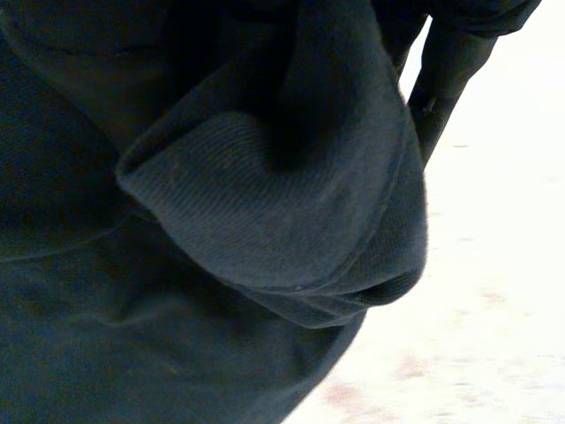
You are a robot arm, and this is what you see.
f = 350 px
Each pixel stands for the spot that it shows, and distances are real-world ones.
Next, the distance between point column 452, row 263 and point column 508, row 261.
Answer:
about 7.7 cm
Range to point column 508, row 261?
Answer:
about 49.2 cm
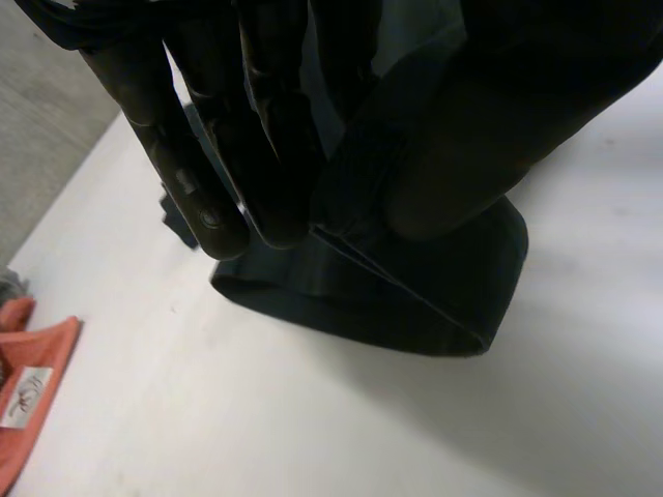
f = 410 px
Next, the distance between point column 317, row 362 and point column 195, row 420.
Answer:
about 8.8 cm
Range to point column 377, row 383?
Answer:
about 18.2 cm
